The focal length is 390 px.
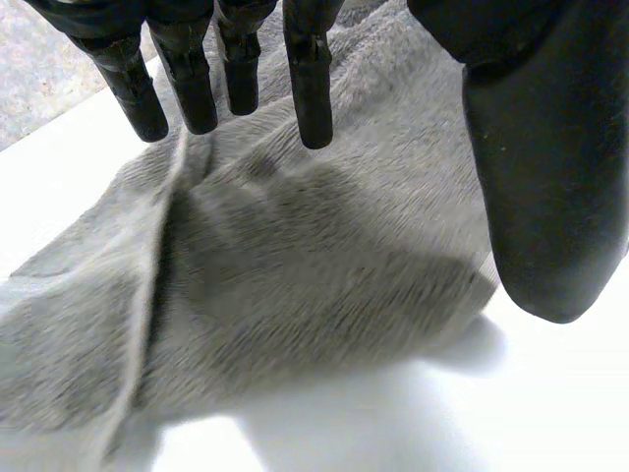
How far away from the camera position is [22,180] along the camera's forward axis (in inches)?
19.92

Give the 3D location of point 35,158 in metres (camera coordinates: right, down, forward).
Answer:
(-0.398, -0.115, 0.544)

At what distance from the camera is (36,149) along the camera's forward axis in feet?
1.866

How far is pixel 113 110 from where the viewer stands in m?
0.580

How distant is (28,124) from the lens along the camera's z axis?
629 millimetres

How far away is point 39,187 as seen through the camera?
47.7 cm

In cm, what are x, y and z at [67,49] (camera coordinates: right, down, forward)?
(-40.7, -31.1, 62.7)

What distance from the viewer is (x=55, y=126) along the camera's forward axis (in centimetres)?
61.9

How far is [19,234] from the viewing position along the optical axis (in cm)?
41.5

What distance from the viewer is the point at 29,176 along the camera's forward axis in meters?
0.506
